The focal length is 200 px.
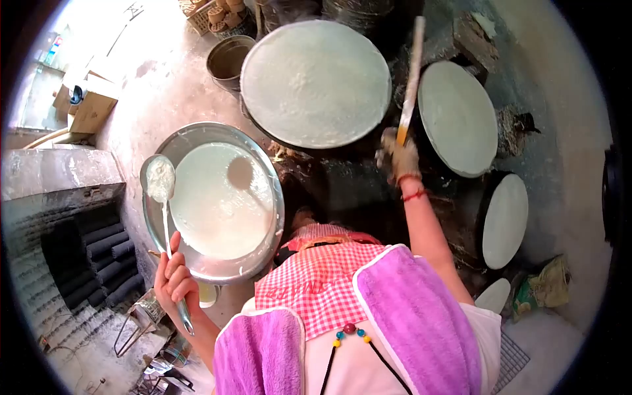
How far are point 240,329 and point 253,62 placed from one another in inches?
22.33

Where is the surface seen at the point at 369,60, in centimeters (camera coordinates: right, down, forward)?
(15.7, -35.8, 43.1)

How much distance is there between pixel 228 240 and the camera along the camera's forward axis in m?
0.719

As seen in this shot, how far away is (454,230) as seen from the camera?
0.699m

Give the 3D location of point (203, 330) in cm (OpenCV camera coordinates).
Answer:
(-18.2, 23.1, 25.3)

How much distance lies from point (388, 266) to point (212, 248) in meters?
0.689

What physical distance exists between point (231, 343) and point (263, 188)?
569mm

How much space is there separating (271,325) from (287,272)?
0.112m

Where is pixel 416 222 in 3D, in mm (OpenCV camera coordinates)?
(216, 54, 370)

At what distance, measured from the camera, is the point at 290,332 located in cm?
18.6

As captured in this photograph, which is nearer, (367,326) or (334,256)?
(367,326)

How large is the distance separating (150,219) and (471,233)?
124.2 centimetres

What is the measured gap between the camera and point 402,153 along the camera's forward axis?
1.305 feet

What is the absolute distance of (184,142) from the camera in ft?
2.068

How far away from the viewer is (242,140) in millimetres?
586

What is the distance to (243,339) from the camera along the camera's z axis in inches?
7.11

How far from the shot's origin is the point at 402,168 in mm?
391

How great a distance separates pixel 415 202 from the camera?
1.230 feet

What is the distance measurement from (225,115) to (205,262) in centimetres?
98.3

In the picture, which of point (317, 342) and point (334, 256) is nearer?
point (317, 342)
